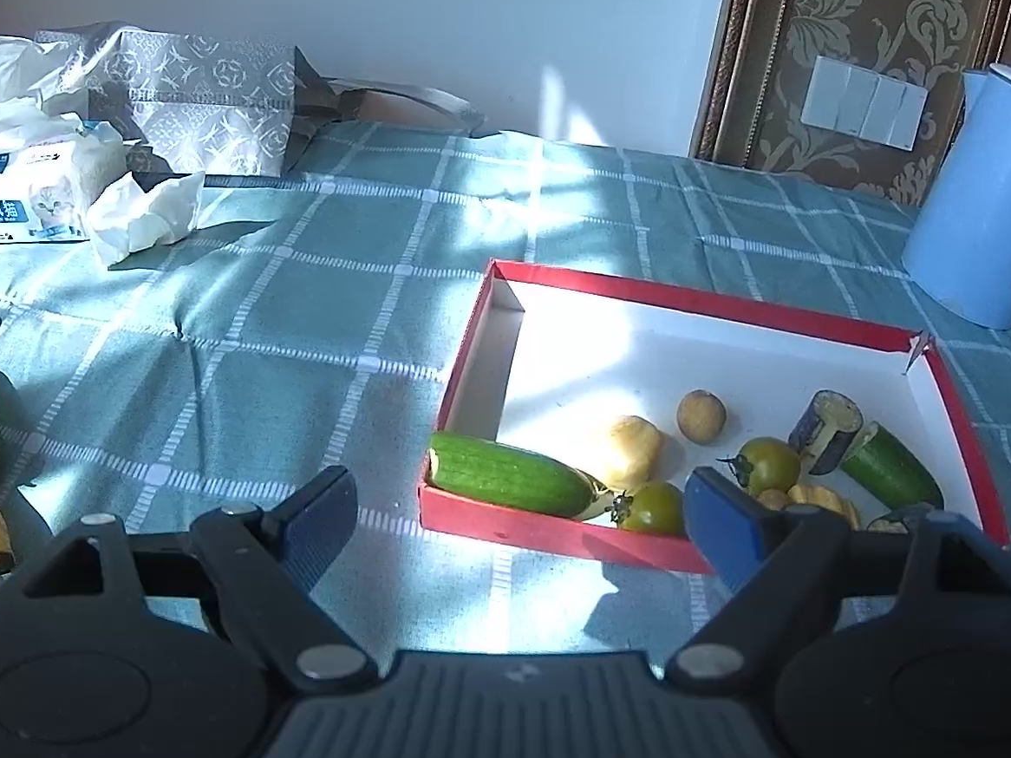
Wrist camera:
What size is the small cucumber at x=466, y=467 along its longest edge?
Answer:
The maximum extent of the small cucumber at x=466, y=467 is roughly 81 mm.
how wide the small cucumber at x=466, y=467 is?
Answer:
The width across the small cucumber at x=466, y=467 works out to 27 mm.
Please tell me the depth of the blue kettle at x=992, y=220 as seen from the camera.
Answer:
In camera coordinates, the blue kettle at x=992, y=220 has a depth of 470 mm.
